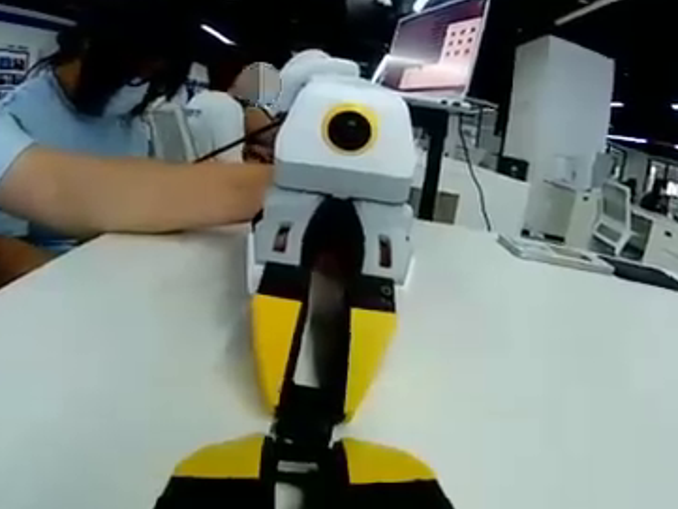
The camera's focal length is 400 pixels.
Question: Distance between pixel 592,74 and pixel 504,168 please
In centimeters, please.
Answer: About 175.8cm.

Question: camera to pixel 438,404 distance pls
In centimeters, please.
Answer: It's about 16.0cm away.

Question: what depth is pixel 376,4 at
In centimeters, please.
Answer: Approximately 138.3cm.

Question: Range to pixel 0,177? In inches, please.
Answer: Approximately 9.5in.

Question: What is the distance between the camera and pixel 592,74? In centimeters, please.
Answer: It's roughly 374.5cm from the lens.

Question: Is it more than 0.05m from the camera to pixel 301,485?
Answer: yep

